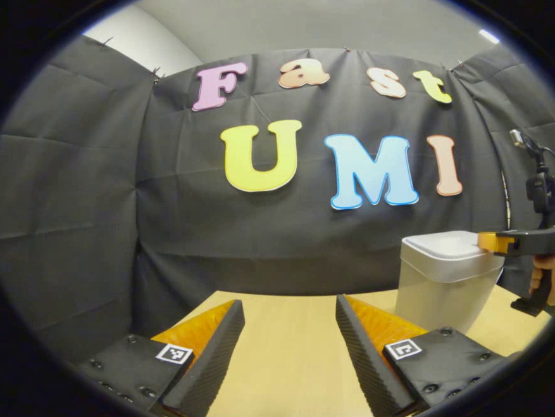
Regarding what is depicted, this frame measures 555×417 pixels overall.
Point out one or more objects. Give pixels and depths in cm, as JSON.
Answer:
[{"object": "bench", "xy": [287, 352], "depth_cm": 38.0}]

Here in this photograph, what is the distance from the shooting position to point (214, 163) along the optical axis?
776mm

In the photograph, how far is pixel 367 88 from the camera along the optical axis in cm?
67.5

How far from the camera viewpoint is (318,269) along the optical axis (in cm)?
70.8

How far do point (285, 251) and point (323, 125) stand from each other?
0.56 m

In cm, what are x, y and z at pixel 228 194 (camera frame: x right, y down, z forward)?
(-19.0, -6.3, 76.2)

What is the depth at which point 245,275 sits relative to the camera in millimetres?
752

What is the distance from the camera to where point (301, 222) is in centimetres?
71.5

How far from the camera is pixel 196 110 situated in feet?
2.60

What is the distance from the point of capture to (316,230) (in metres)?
0.70

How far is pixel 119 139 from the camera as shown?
2.379 ft

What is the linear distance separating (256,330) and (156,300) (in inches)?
25.48

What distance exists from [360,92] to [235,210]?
0.77 metres

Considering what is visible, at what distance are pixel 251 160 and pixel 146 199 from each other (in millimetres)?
544

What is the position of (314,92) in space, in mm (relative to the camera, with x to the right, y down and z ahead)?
(154, -550, 712)
